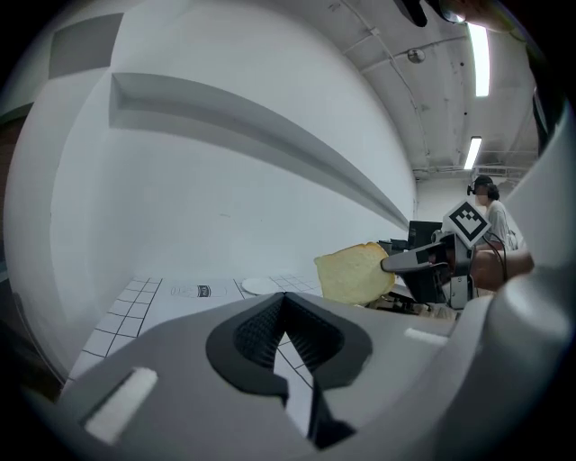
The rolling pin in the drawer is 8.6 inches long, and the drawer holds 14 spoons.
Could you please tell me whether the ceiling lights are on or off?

They are on

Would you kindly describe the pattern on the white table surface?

It has a grid of dark lines forming squares, like tiles.

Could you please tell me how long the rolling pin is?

8.6 inches

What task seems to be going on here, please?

A gripper is holding up a slice of bread, seemingly to move it or place it somewhere.

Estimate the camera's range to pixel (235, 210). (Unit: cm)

About 55.5 centimetres

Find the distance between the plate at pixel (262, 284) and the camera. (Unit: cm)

About 55.5 centimetres

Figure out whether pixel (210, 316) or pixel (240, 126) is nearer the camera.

Pixel (210, 316)

